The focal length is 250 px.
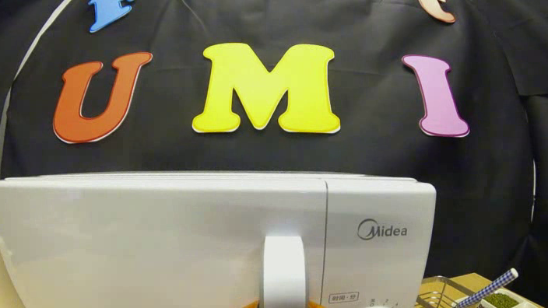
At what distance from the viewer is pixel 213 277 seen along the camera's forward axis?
0.122 metres

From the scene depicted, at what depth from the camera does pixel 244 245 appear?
123 millimetres

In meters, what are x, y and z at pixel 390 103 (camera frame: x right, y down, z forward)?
(0.283, -0.155, 0.562)

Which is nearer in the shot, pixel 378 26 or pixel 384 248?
pixel 384 248

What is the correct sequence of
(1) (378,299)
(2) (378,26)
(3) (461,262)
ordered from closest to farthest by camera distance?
(1) (378,299)
(3) (461,262)
(2) (378,26)

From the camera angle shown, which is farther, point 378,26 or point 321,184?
point 378,26

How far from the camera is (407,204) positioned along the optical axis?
126mm

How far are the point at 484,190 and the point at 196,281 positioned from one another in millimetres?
766

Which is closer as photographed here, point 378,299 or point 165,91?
point 378,299

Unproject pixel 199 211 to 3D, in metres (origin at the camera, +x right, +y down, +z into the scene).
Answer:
(-0.040, 0.034, 0.126)

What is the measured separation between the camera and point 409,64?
0.583 metres

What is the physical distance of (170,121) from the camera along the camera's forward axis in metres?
0.544

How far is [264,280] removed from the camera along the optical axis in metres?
0.098

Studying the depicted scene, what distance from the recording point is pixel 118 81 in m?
0.551

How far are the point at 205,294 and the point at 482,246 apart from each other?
783mm

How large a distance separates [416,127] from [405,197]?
512 millimetres

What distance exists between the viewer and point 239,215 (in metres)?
0.126

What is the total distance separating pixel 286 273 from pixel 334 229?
40 millimetres

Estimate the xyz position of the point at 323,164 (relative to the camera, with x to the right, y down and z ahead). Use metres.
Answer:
(0.108, 0.025, 0.536)

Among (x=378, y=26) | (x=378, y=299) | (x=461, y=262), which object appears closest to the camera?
(x=378, y=299)

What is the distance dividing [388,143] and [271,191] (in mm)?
496

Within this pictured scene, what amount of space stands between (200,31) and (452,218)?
894 millimetres

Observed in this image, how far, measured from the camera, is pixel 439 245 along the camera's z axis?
0.502 m
